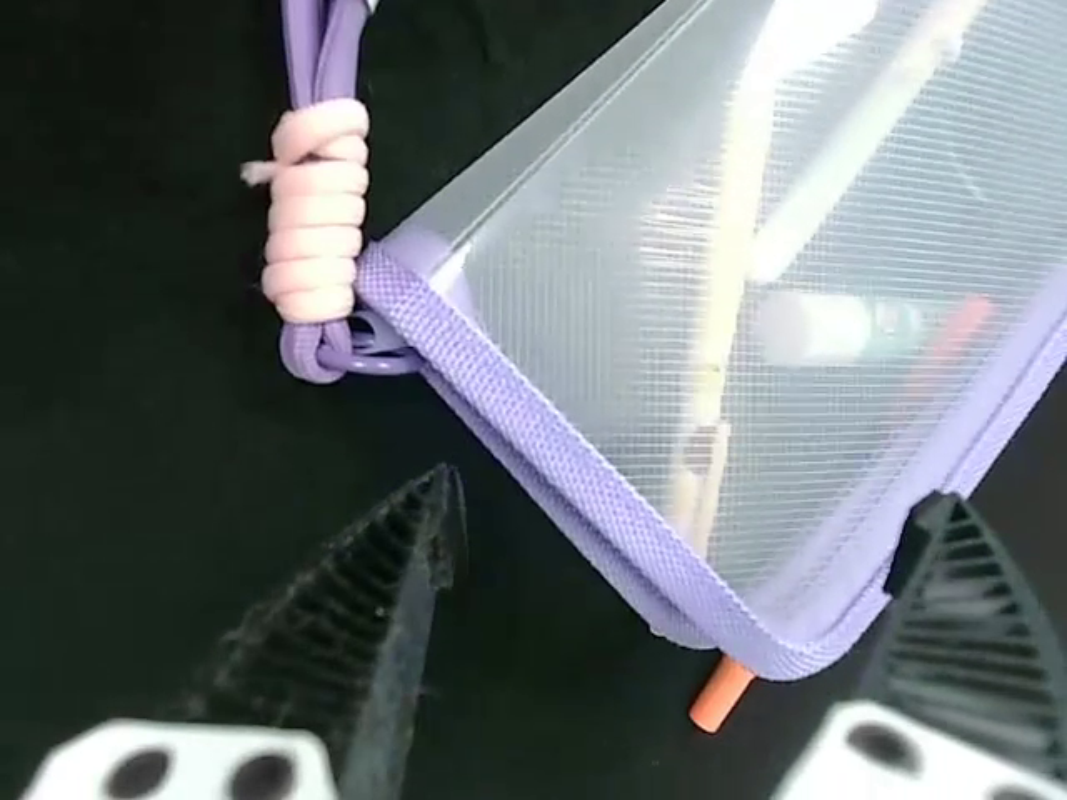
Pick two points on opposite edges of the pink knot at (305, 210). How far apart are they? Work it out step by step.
Physical span: about 3.6 cm
Endpoints: (305, 109), (305, 322)
Span in pixels = 322 - 109 = 213 px
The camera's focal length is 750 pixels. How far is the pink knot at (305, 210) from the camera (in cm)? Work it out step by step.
Depth = focal length * physical span / span in pixels = 750 * 3.6 / 213 = 12.7 cm
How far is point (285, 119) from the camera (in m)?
0.132
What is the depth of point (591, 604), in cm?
19.7
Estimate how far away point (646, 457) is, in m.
0.185
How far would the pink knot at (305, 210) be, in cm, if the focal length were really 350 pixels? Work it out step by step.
Depth = focal length * physical span / span in pixels = 350 * 3.6 / 213 = 5.9 cm
